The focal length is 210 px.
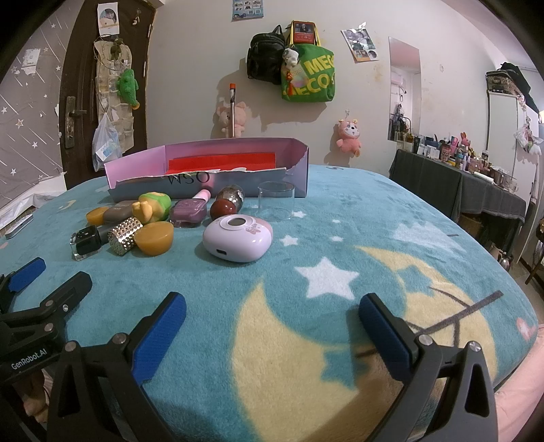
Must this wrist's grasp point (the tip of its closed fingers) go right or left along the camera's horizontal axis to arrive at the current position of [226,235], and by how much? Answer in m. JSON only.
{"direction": "left", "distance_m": 0.033}

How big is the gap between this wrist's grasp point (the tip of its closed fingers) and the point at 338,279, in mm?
43

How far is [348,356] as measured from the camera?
0.272 feet

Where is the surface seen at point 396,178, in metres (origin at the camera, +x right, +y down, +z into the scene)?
(0.887, -0.409, 1.260)

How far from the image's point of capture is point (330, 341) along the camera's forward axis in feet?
0.30

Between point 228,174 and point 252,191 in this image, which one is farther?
point 252,191

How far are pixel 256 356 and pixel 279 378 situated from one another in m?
0.02

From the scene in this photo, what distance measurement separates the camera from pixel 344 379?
0.238 ft

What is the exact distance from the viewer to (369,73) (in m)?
0.98

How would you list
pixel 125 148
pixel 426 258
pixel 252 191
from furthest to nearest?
pixel 125 148 > pixel 252 191 > pixel 426 258

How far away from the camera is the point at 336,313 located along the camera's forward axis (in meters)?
0.11

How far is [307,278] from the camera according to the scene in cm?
13.5

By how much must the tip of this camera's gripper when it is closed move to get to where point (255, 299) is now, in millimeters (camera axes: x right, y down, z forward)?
(-11, 1, -11)

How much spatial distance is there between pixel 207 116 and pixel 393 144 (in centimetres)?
131.5

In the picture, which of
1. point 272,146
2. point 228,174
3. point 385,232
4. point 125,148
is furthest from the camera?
point 125,148

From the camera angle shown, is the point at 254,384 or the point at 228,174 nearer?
the point at 254,384

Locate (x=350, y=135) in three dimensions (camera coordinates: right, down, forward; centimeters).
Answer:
(48.6, -62.7, 113.5)

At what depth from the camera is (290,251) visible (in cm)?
16.2

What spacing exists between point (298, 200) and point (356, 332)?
0.20m

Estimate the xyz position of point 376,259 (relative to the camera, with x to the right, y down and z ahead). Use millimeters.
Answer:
(83, 19, 150)

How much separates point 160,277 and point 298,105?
1.35m

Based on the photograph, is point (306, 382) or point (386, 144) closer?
point (306, 382)

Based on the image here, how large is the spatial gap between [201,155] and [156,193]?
282 mm

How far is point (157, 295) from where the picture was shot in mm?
115

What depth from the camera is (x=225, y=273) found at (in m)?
0.14

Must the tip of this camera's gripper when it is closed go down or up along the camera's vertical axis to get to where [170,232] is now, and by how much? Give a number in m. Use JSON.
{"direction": "up", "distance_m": 0.040}

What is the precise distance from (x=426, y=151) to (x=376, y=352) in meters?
1.63
